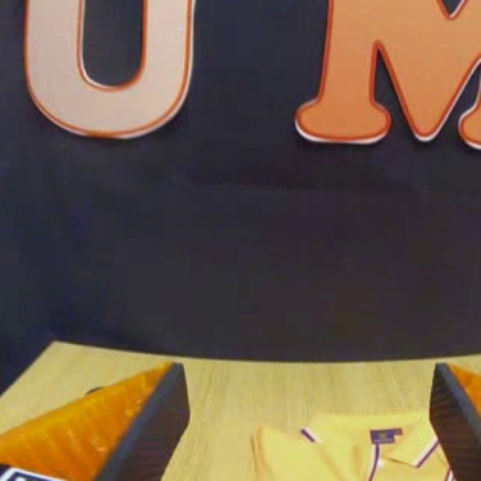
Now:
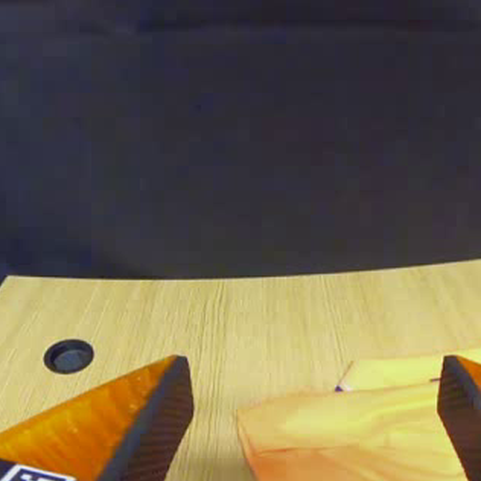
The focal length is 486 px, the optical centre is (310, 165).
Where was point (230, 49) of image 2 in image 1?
[247, 196]
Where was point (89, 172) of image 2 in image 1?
[144, 265]
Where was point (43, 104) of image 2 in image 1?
[123, 215]
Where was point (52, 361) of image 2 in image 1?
hidden
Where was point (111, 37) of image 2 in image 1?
[175, 179]
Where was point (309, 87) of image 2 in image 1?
[294, 224]
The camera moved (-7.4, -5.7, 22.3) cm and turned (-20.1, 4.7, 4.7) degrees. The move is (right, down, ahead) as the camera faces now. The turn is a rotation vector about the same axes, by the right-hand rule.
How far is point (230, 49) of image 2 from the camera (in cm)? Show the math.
Same point in image 1: (247, 196)
Lens distortion: too large to triangulate
Estimated depth ~ 38.0 cm
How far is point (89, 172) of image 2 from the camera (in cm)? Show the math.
Same point in image 1: (144, 265)
Lens distortion: too large to triangulate
Estimated depth ~ 43.8 cm
